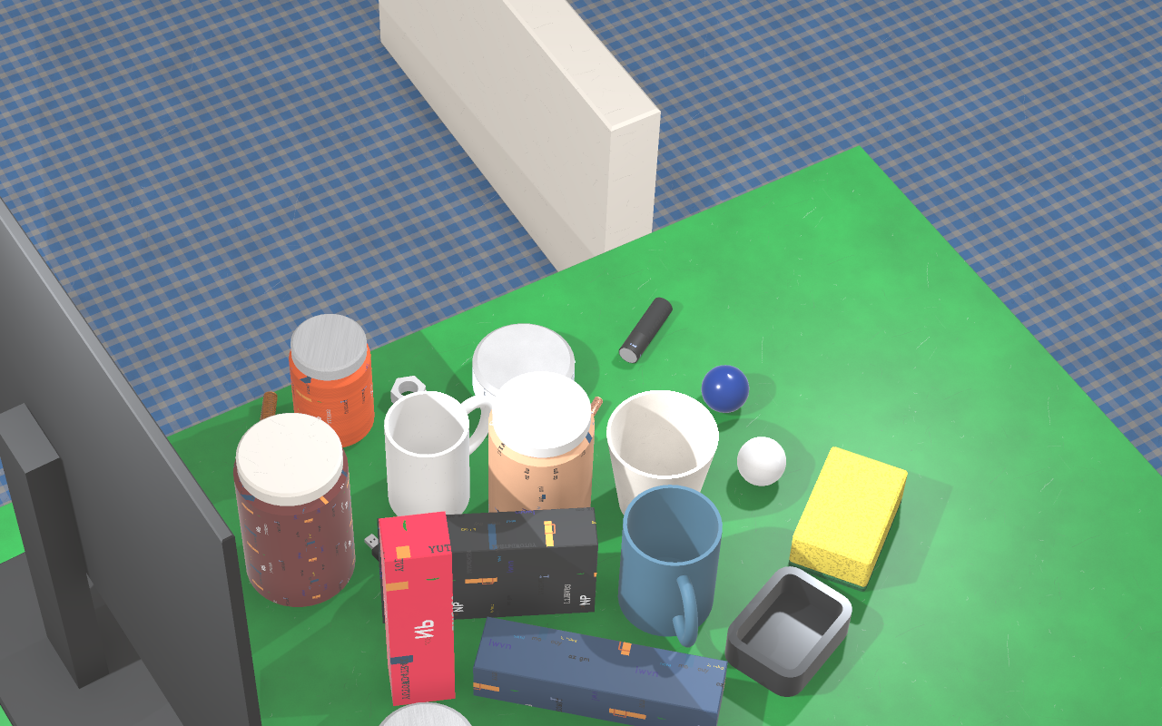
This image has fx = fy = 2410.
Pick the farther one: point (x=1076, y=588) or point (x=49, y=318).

I think point (x=1076, y=588).

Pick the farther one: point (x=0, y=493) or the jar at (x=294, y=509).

I think point (x=0, y=493).

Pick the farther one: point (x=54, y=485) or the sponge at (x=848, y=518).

I think the sponge at (x=848, y=518).

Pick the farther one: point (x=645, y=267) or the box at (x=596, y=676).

I think point (x=645, y=267).

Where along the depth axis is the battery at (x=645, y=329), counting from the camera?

Maybe 2.04m.

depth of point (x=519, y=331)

It's 2.01m away.

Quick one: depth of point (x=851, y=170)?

Roughly 2.19m from the viewpoint.

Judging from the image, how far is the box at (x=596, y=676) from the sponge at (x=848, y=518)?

About 0.25m, straight-line.

